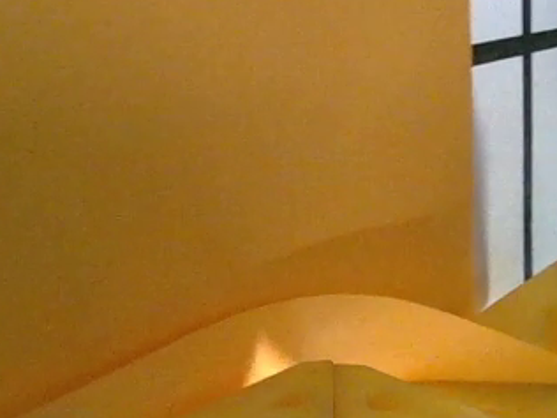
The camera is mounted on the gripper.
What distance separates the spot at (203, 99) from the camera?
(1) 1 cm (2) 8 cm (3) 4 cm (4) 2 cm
2
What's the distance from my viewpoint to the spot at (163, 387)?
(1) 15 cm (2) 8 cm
2
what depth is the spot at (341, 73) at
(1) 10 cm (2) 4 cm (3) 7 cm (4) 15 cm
1
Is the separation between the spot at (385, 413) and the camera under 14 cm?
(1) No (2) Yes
2
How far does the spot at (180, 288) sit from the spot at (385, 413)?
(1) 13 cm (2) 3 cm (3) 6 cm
2
